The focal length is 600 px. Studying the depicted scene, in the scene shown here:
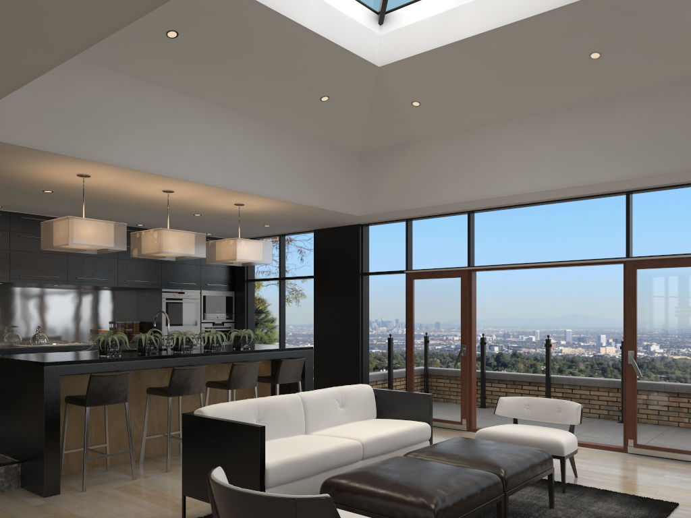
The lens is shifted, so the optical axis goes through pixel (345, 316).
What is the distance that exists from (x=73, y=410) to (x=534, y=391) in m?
6.24

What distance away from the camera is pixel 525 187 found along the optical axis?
20.8 feet

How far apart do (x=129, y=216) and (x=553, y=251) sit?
5.32 m

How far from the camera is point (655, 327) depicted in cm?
601

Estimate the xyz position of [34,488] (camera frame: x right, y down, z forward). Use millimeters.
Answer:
(-2500, 1390, 4793)

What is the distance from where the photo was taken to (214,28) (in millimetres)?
4913

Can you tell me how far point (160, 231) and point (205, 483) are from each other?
2.81 metres

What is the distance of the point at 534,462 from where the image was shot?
414 centimetres

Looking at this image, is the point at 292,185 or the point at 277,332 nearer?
the point at 292,185

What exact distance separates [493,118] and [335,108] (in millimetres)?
1732

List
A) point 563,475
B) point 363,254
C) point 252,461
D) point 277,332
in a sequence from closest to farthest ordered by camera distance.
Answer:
point 252,461, point 563,475, point 363,254, point 277,332

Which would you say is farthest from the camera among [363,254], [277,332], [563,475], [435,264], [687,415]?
[277,332]

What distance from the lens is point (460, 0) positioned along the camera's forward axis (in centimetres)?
532

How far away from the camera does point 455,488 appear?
3.38m

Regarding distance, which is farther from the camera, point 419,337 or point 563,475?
point 419,337

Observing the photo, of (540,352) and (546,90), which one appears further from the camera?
(540,352)

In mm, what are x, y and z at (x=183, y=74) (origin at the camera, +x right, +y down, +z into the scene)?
(-1473, -2193, 5405)

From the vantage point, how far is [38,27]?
8.82 feet

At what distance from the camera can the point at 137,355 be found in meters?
5.44

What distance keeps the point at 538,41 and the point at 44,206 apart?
223 inches

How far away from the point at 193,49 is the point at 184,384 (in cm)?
297

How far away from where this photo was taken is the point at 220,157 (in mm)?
6038

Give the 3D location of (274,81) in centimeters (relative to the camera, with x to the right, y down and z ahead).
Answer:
(-69, -229, 583)
